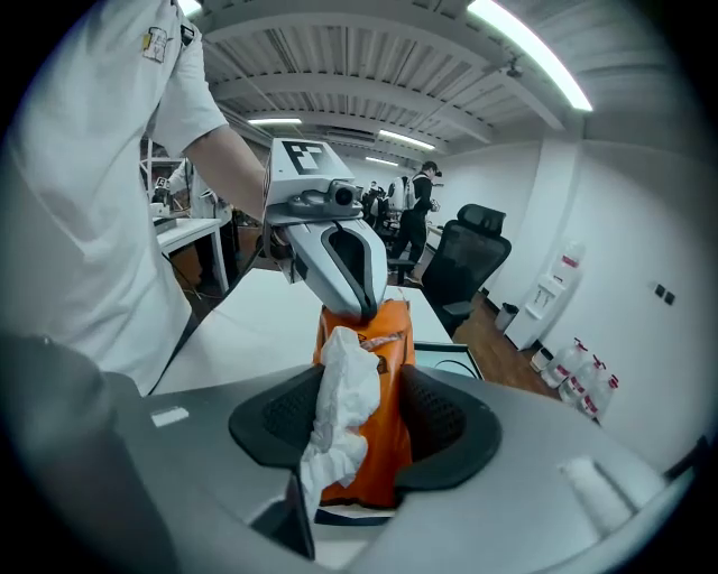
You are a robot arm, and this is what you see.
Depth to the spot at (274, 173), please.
roughly 113 millimeters
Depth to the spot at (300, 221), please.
roughly 129 millimeters
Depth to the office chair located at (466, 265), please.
roughly 849 millimeters
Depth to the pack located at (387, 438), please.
roughly 87 millimeters
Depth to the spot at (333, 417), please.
roughly 77 millimeters
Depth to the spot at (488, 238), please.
roughly 754 millimeters
